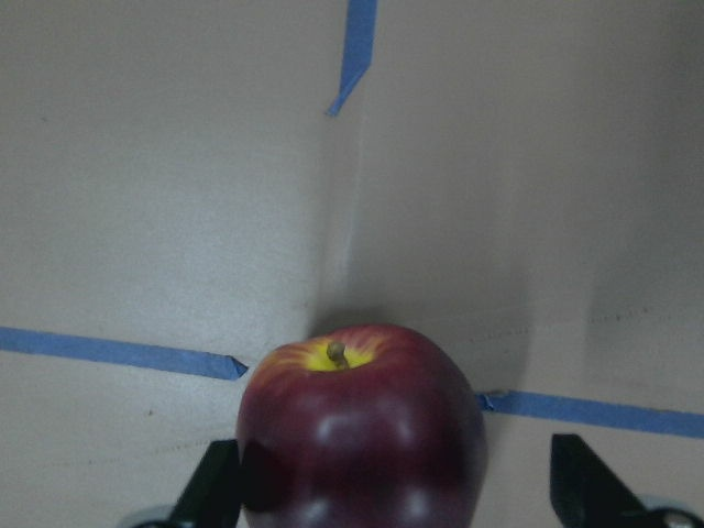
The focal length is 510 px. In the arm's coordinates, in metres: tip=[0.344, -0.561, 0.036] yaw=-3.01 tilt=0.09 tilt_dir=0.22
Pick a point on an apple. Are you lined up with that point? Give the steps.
Apple: at (360, 424)
Spot straight below the gripper: (391, 448)
Offset right in the image ≈ -0.008 m
Offset up in the image ≈ 0.018 m
Image right, in the arm's axes = (cos(yaw), sin(yaw)) = (cos(-3.01), sin(-3.01)) = (-0.991, -0.131)
Image up, in the arm's axes = (-sin(yaw), cos(yaw)) = (0.131, -0.991)
Move = offset right · image right + offset up · image up = -0.008 · (-0.991, -0.131) + 0.018 · (0.131, -0.991) = (0.010, -0.017) m
Target = tip + move = (0.344, -0.561) + (0.010, -0.017) = (0.354, -0.578) m
Distance to move = √(0.010² + (-0.017)²) = 0.01972 m
Lined up (within 0.02 m)? 0.01972 < 0.02, so yes
